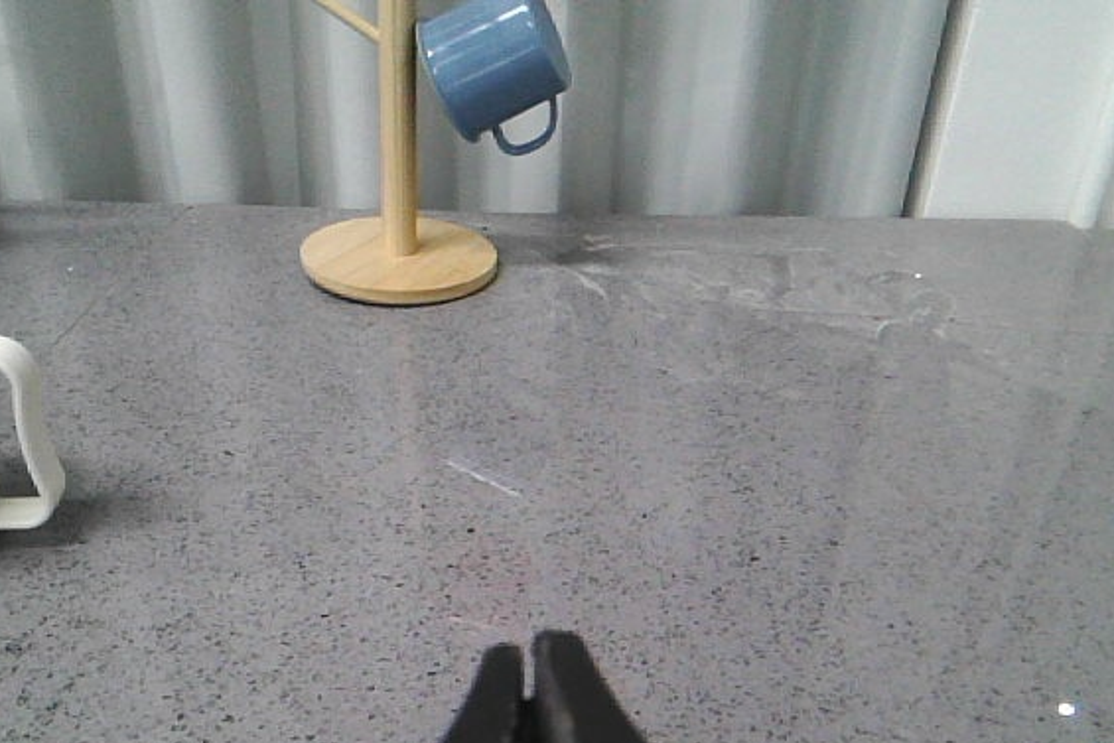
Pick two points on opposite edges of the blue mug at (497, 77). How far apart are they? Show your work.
Real size ≈ 7.4 cm
Endpoints: (443, 101), (562, 49)
Size in the image = √((562 − 443)² + (101 − 49)²) = 130 px
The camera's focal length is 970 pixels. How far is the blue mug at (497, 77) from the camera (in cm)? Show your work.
Depth = focal length × real size / size in the image = 970 × 7.4 / 130 = 55.2 cm
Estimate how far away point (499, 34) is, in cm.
52.5
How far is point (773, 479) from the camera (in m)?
0.434
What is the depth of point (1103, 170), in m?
0.721
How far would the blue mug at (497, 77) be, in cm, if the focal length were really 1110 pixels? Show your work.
Depth = focal length × real size / size in the image = 1110 × 7.4 / 130 = 63.2 cm
